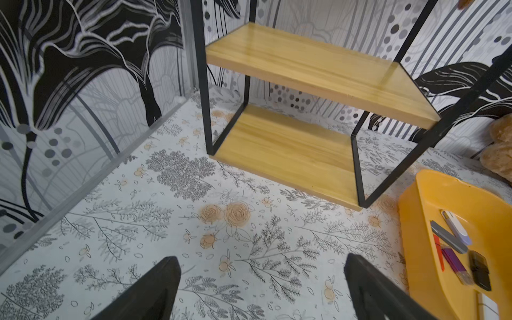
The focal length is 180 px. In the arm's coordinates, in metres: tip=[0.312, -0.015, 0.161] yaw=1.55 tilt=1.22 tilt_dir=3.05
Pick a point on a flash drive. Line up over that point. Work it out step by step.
Flash drive: pixel (457, 229)
Going straight down, the gripper lands at: (235, 303)
Gap right in the picture ≈ 0.368 m
Gap up in the picture ≈ 0.098 m
Picture right, in the arm's axes = (cos(yaw), sin(yaw)) = (cos(1.55), sin(1.55)) = (0.021, 1.000)
Picture up, in the arm's axes = (-sin(yaw), cos(yaw)) = (-1.000, 0.021)
Move = gap right × picture right + gap up × picture up = 0.368 × (0.021, 1.000) + 0.098 × (-1.000, 0.021) = (-0.090, 0.370) m
New position = tip + move = (0.312, -0.015) + (-0.090, 0.370) = (0.222, 0.355) m
Length of the move = √((-0.090)² + 0.370²) = 0.381 m
Lined up to begin with (within 0.02 m)? 0.381 ≥ 0.02, so no
